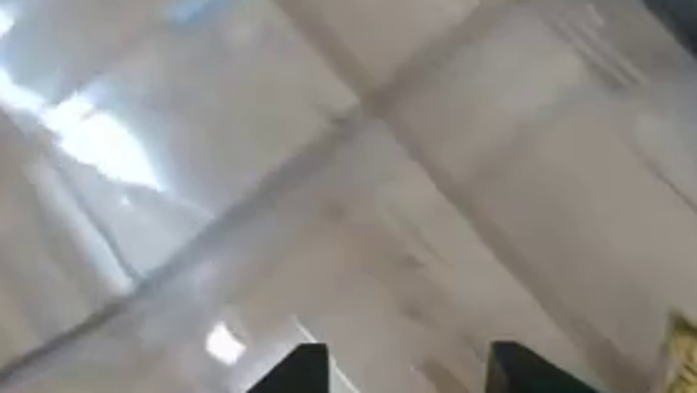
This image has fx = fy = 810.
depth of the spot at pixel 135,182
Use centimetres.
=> 29.4 cm
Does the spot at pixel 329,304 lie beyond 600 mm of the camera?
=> no
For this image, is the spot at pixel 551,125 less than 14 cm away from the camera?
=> no
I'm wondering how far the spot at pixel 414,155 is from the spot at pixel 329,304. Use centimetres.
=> 6.0 cm
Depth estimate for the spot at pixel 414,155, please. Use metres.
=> 0.287 m
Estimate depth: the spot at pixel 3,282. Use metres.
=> 0.292 m
